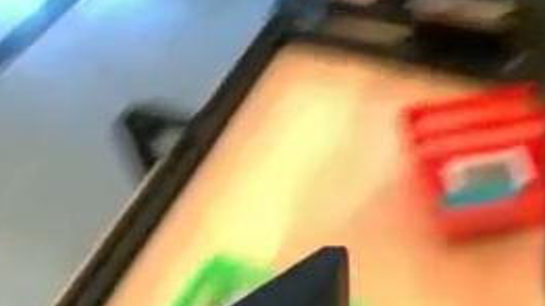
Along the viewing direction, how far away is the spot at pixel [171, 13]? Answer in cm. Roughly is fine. 218 cm
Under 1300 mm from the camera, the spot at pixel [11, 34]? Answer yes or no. no
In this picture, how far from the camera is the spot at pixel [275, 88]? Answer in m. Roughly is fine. 0.64 m
